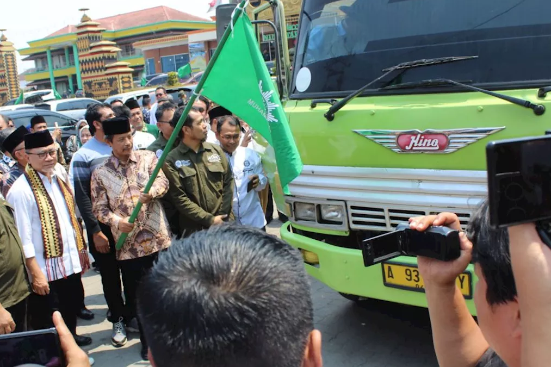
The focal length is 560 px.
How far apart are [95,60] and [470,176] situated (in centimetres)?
3368

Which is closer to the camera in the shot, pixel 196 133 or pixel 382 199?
pixel 382 199

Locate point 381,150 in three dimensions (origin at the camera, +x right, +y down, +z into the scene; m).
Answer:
(0.62, -0.19, 3.34)

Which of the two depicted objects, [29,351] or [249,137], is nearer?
[29,351]

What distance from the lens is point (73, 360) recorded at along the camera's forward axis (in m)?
1.16

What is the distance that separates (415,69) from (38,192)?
2.61m

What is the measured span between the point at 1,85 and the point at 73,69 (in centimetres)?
899

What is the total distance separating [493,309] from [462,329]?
0.51 metres

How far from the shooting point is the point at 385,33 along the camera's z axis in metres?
3.74

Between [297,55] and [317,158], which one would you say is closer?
[317,158]

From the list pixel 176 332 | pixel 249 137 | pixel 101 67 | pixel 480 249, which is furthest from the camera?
pixel 101 67

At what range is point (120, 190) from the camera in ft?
13.2

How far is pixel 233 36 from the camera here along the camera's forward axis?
3.43 meters

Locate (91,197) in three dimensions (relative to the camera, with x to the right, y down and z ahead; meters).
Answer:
(-1.42, 0.10, 4.28)

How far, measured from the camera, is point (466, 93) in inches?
127

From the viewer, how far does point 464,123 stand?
308 cm

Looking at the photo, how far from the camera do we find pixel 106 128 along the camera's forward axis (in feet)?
13.2

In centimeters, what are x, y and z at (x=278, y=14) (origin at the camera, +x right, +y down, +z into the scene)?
(2, -128, 427)

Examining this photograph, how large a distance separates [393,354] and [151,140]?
11.6 ft

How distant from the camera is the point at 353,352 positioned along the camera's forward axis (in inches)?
157

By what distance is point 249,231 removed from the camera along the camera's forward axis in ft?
3.78

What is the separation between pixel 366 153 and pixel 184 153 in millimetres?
1495

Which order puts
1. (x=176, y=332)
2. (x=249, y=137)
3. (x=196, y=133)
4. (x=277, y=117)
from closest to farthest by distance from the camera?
(x=176, y=332) < (x=277, y=117) < (x=196, y=133) < (x=249, y=137)
